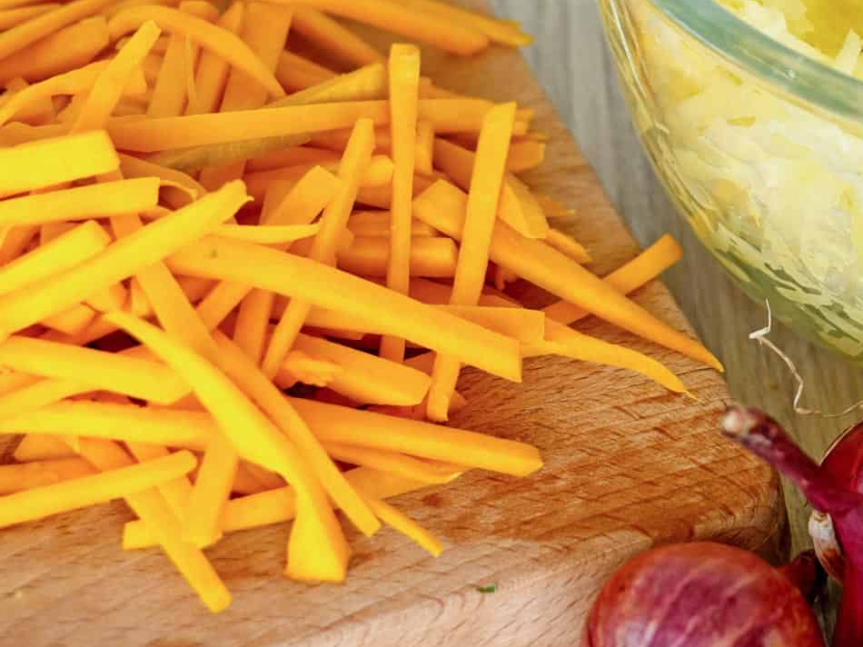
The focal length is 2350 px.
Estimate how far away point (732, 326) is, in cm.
43.0
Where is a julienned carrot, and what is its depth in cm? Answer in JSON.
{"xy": [351, 301], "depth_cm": 37.9}
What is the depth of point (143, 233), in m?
0.38
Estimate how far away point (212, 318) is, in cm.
38.0
